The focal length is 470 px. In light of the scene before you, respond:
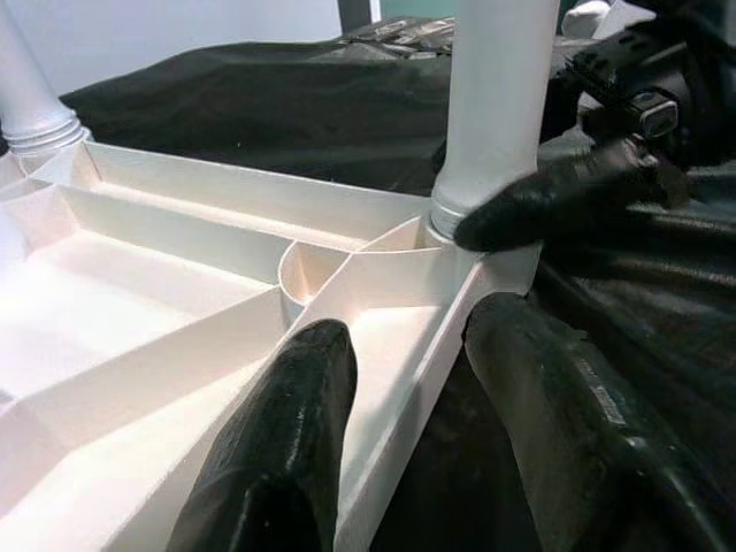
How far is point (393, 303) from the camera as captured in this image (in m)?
0.20

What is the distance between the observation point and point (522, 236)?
17.5 cm

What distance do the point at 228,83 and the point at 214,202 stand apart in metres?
0.23

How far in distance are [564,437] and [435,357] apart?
7.6cm

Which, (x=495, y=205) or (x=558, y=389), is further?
(x=495, y=205)

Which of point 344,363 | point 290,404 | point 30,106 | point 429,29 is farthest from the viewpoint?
point 429,29

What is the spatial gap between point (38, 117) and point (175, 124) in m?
0.11

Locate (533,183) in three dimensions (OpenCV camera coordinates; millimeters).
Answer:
(62, -37, 170)

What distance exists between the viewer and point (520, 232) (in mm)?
174

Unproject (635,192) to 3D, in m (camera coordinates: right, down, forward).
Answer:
(0.098, -0.033, 0.166)

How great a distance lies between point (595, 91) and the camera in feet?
0.59

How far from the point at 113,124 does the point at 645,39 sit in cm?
41.7

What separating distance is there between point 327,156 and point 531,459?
280 mm

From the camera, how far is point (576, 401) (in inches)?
2.47

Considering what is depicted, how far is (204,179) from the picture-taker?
0.27 meters

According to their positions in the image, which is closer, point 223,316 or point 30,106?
point 223,316

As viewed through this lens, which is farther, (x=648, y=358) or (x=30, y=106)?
(x=30, y=106)

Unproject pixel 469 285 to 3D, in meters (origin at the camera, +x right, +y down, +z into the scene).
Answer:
(0.038, 0.002, 0.173)

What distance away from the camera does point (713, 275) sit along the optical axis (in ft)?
0.61

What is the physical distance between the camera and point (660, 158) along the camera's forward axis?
0.538ft

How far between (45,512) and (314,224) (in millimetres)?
166

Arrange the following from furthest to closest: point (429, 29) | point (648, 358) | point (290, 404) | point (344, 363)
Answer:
point (429, 29) → point (648, 358) → point (344, 363) → point (290, 404)

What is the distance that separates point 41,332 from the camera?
21.1 cm
